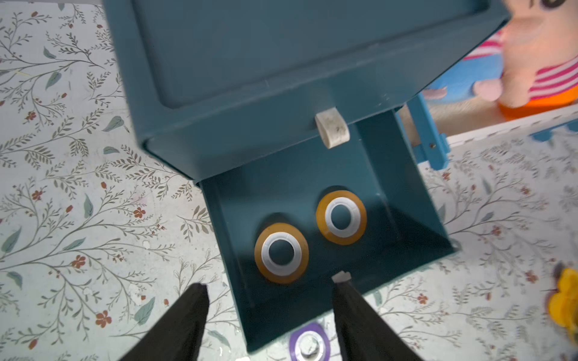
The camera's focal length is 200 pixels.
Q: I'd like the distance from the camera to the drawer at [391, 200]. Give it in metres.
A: around 0.222 metres
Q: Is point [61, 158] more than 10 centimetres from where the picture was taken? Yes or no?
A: yes
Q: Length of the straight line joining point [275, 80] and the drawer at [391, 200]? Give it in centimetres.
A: around 20.0 centimetres
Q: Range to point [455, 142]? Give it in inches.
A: around 9.1 inches
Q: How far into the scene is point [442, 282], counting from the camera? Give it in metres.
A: around 0.286 metres
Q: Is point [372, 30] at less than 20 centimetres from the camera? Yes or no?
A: yes
